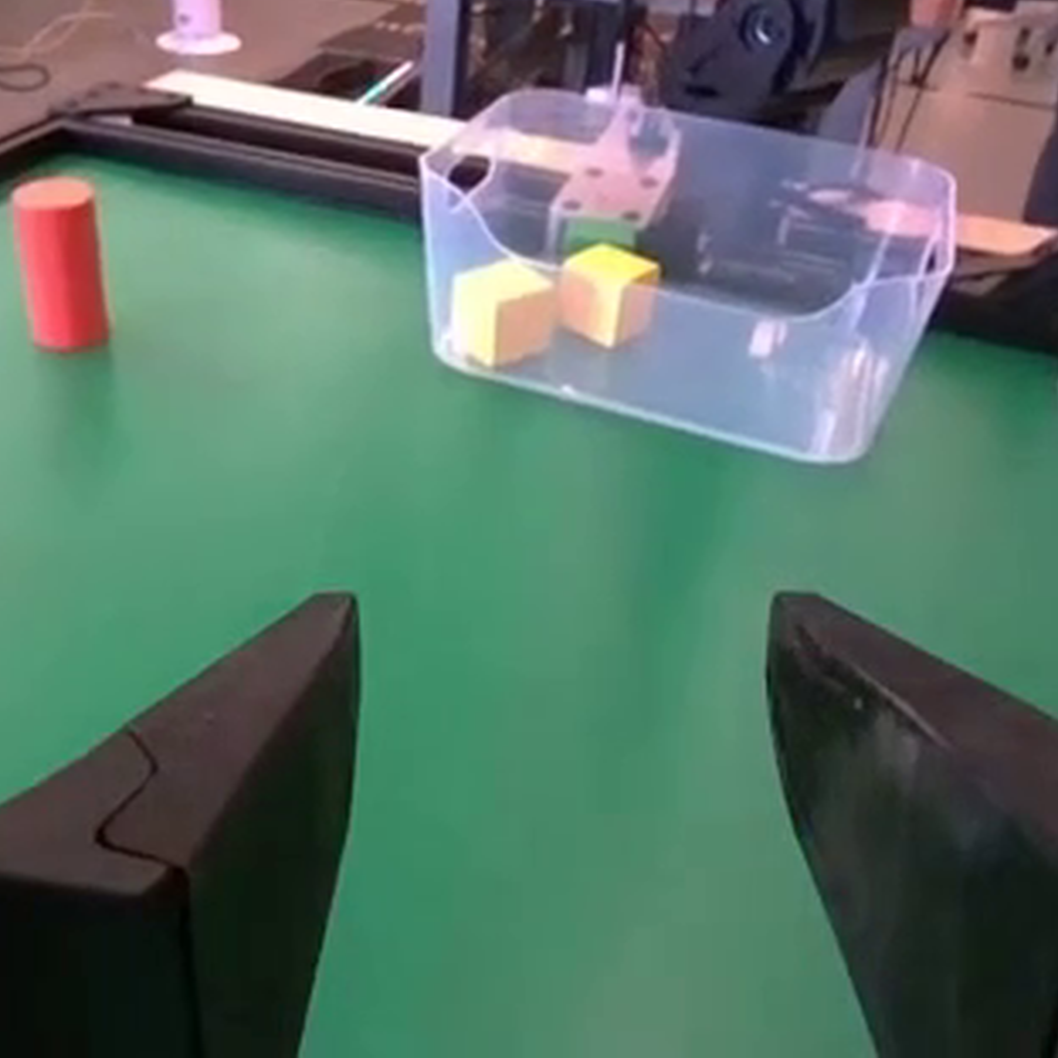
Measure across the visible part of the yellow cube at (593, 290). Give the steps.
Physical size ≈ 3.5 cm
Edge pixels: (560, 279), (650, 309)
Apparent size = √((650 − 560)² + (309 − 279)²) = 95 px
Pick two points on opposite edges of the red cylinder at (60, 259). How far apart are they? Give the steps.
Physical size ≈ 6.6 cm
Edge pixels: (51, 178), (70, 350)
Apparent size = √((70 − 51)² + (350 − 178)²) = 173 px
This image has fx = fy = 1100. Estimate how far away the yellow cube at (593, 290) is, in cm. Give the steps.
Distance from the camera = focal length × physical size / apparent size = 1100 × 3.5 / 95 = 40.5 cm
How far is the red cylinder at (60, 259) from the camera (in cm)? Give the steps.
Distance from the camera = focal length × physical size / apparent size = 1100 × 6.6 / 173 = 42.0 cm
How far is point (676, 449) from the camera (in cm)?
40.8
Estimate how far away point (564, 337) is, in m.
0.417
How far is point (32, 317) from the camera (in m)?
0.436
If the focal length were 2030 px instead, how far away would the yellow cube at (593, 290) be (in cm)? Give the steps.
Distance from the camera = focal length × physical size / apparent size = 2030 × 3.5 / 95 = 74.8 cm
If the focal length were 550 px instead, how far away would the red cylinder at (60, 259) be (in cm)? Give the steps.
Distance from the camera = focal length × physical size / apparent size = 550 × 6.6 / 173 = 21.0 cm
